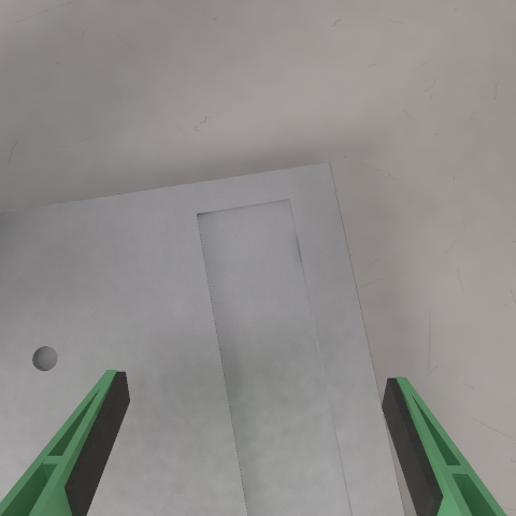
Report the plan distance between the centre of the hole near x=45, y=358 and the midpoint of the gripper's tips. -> 7.0 centimeters
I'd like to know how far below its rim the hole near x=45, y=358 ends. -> 0.4 centimeters
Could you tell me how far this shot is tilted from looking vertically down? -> 9 degrees
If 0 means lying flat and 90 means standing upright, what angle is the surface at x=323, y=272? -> 0 degrees
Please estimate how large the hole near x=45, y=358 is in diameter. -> 0.8 centimeters
